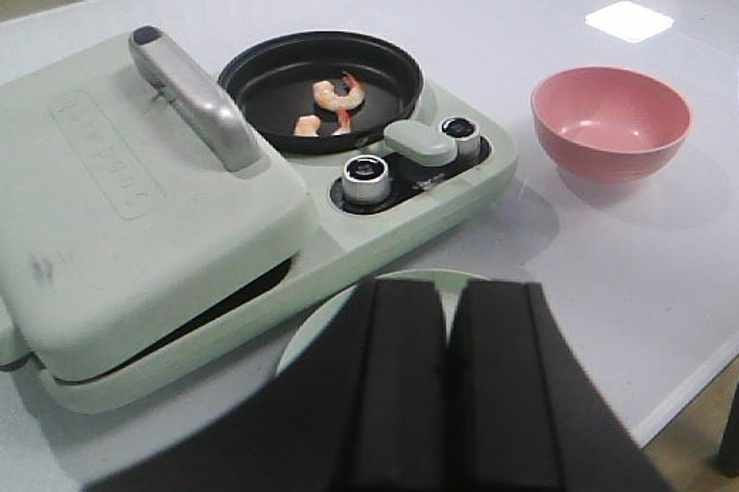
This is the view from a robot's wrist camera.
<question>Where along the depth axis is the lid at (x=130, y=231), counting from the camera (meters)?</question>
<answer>0.394</answer>
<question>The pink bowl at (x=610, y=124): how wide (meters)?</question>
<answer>0.136</answer>
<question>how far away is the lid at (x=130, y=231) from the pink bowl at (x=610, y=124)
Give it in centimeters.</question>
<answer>41.6</answer>
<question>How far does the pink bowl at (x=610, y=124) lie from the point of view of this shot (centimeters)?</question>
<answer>64.2</answer>
